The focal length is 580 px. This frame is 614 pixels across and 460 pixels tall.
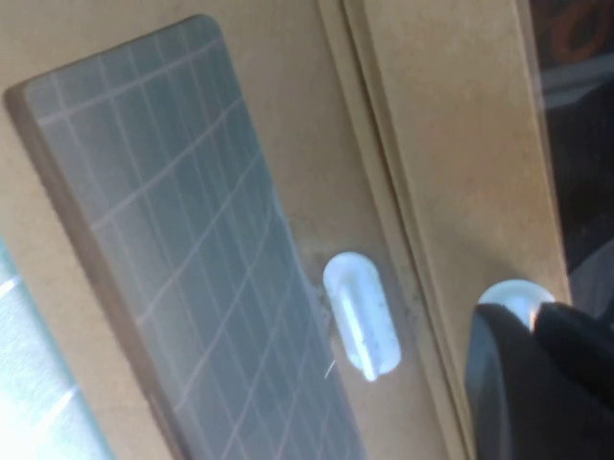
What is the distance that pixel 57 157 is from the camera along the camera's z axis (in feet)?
0.621

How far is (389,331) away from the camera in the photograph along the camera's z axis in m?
0.168

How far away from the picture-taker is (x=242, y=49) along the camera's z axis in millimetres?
148

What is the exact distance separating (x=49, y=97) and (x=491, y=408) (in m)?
0.159

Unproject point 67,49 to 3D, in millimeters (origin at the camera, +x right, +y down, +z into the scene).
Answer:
(-67, -54, 170)

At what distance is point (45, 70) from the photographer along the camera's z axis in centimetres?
17.6

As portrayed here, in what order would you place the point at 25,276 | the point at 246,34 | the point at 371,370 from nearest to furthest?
the point at 246,34 < the point at 371,370 < the point at 25,276

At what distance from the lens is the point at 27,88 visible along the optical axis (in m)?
0.180

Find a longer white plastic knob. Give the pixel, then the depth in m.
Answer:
(360, 316), 0.164 m

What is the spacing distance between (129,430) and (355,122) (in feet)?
0.501

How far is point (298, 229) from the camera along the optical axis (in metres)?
0.165

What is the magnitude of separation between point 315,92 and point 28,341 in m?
0.145

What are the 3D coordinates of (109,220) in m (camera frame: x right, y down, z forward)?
(-0.069, -0.006, 0.211)

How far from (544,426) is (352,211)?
0.300ft

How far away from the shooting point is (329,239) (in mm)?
162

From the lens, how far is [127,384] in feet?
0.700

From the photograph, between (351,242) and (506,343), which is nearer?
(506,343)

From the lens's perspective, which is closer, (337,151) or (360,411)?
(337,151)
